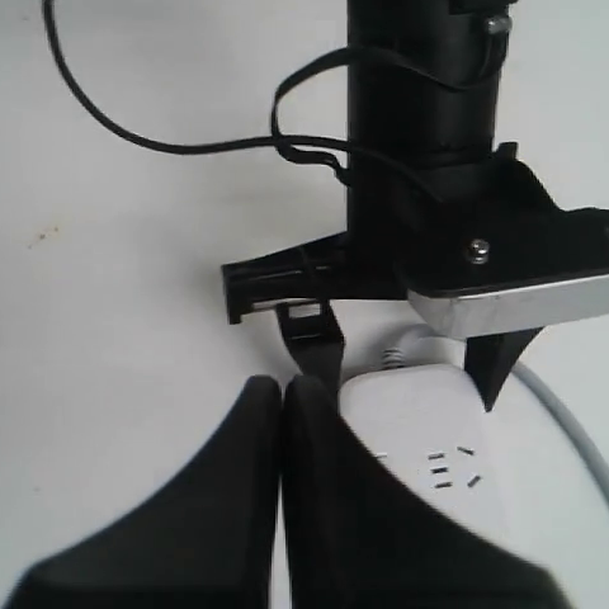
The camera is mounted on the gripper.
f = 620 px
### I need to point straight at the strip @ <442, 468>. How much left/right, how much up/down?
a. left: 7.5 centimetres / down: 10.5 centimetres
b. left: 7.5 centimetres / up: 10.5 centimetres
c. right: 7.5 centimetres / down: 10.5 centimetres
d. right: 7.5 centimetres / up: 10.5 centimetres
c

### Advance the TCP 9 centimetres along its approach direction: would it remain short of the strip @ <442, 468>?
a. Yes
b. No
a

